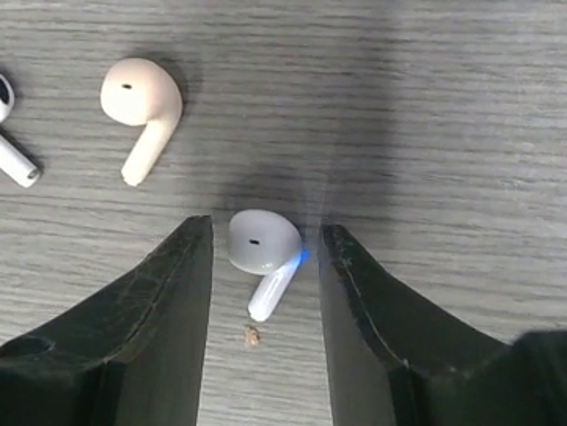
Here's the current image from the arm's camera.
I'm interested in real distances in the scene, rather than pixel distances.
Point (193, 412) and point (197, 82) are 0.07 m apart.
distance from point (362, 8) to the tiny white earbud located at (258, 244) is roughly 0.06 m
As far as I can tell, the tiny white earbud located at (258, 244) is 0.15 m from the camera.
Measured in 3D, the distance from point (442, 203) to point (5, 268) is 0.12 m.
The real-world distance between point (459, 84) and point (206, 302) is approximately 0.07 m.
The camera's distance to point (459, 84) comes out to 0.13 m.
